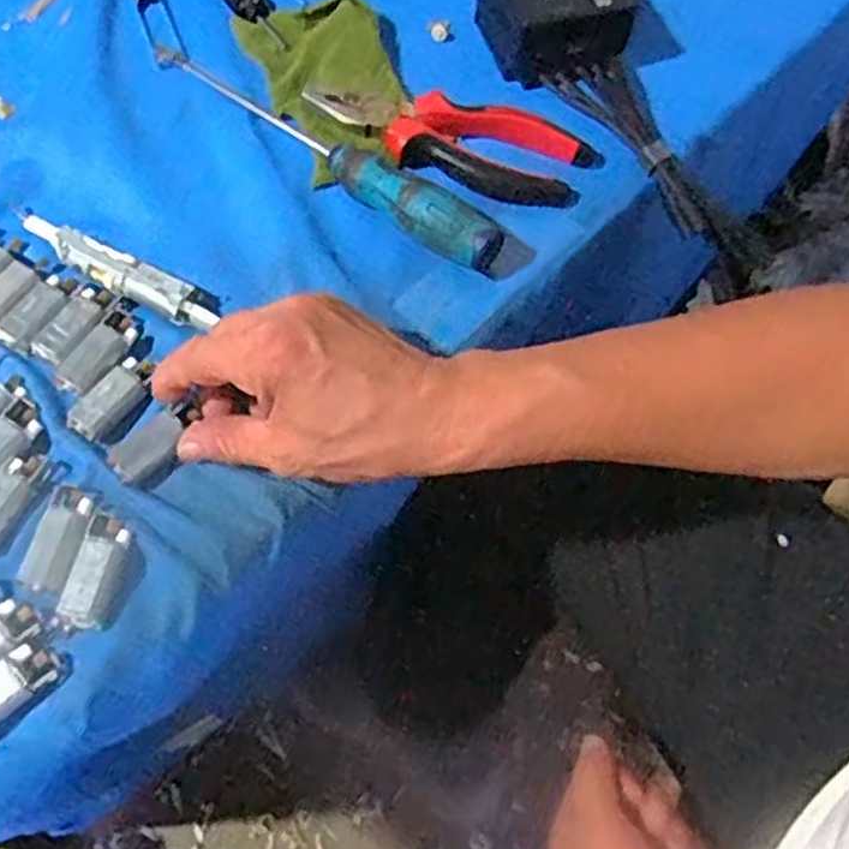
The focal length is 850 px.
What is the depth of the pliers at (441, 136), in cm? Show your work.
Edge pixels: (311, 88), (593, 168)
Actual size across the view ≈ 16.6 cm
Size in the image = √((593 − 311)² + (168 − 88)²) = 293 px
Distance from the camera = focal length × actual size / size in the image = 850 × 16.6 / 293 = 48.2 cm
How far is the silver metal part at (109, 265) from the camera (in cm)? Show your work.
Edge pixels: (25, 229), (219, 321)
Actual size across the view ≈ 10.9 cm
Size in the image = √((219 − 25)² + (321 − 229)²) = 215 px
Distance from the camera = focal length × actual size / size in the image = 850 × 10.9 / 215 = 43.1 cm
